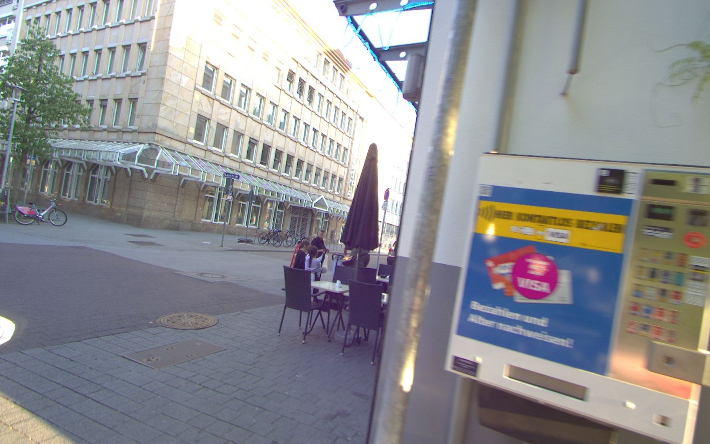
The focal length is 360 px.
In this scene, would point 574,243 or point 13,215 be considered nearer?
point 574,243

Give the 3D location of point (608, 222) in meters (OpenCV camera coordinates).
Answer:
(1.04, -0.04, 1.51)

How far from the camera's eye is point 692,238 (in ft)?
4.60

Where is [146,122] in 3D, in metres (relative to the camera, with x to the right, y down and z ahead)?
(-11.27, -5.67, 19.60)

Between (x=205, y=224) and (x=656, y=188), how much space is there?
23.9 meters

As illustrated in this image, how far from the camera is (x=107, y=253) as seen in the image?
1048 cm

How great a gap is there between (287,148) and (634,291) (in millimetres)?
29037

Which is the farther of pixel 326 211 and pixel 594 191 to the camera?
pixel 326 211

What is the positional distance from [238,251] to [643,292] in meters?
16.6

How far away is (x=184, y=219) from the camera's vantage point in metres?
21.5

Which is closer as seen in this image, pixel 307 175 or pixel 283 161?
pixel 283 161

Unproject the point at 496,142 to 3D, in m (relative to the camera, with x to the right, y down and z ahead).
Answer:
(0.83, -0.51, 2.16)

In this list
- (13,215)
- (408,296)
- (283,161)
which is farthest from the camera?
(283,161)

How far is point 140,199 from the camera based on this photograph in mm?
19377

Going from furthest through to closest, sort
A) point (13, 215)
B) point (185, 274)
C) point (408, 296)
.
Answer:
point (13, 215) → point (185, 274) → point (408, 296)

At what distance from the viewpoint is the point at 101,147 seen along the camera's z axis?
1967cm

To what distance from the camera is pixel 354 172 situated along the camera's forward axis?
40.3 metres

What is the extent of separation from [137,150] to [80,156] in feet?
12.6

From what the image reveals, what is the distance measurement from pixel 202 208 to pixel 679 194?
77.4ft

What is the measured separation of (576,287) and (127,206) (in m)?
22.7

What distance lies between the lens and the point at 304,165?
31.3m

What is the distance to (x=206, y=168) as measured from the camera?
2120 cm

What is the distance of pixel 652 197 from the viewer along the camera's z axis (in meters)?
1.46
